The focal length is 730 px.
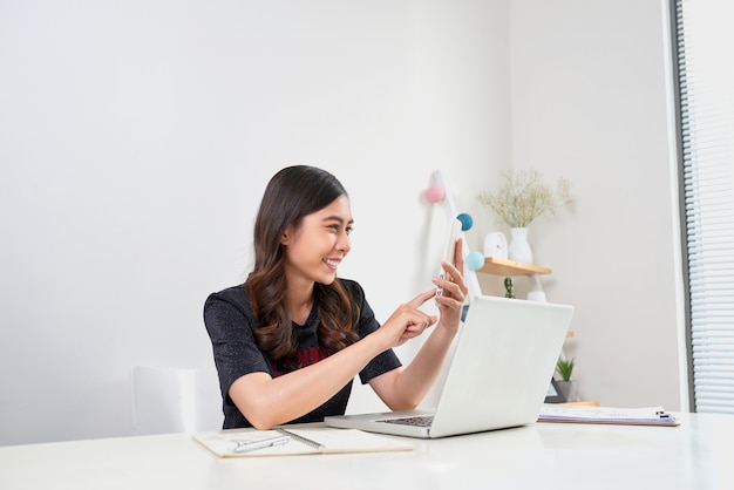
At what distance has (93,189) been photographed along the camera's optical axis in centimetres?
184

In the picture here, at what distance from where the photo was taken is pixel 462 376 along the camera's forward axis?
104 cm

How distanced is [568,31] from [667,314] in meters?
1.40

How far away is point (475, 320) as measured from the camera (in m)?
1.02

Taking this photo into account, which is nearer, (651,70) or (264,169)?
(264,169)

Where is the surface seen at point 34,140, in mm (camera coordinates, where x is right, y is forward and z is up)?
(-798, 1750, 252)

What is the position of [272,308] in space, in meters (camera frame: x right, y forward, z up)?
(-0.20, 1.55, -0.14)

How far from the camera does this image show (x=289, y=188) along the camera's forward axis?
1644 millimetres

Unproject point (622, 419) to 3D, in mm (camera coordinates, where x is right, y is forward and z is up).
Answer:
(453, 1294, -309)

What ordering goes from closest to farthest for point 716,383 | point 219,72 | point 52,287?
1. point 52,287
2. point 219,72
3. point 716,383

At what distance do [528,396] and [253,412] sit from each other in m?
0.46

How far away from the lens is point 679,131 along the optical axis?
10.3 feet

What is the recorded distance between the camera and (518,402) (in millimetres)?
1195

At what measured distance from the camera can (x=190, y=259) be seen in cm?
204

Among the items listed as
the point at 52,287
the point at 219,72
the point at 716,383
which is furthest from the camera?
the point at 716,383

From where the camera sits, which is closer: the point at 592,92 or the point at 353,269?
the point at 353,269

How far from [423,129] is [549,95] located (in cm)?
84

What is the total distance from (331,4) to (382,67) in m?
0.32

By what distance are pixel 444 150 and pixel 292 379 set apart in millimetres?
2001

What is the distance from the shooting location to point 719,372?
9.72 ft

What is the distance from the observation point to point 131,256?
6.25ft

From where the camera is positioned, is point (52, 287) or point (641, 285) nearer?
point (52, 287)

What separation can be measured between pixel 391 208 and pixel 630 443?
1786 millimetres
